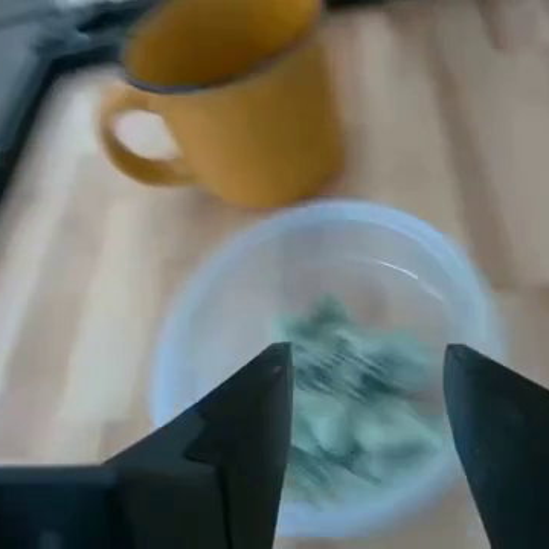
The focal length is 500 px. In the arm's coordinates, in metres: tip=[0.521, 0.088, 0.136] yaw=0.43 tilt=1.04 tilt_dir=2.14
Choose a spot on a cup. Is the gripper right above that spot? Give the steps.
Cup: pixel (223, 61)
Spot straight below the gripper: (417, 500)
Gap right in the picture ≈ -0.082 m
Gap up in the picture ≈ 0.237 m
Picture right, in the arm's axes = (cos(yaw), sin(yaw)) = (cos(0.43), sin(0.43)) = (0.909, 0.417)
Picture up, in the arm's axes = (-sin(yaw), cos(yaw)) = (-0.417, 0.909)
Move = gap right × picture right + gap up × picture up = -0.082 × (0.909, 0.417) + 0.237 × (-0.417, 0.909) = (-0.173, 0.181) m
Goal = tip + move = (0.521, 0.088) + (-0.173, 0.181) = (0.348, 0.269) m
Length of the move = √((-0.173)² + 0.181²) = 0.250 m
Lined up (within 0.02 m)? 0.250 ≥ 0.02, so no
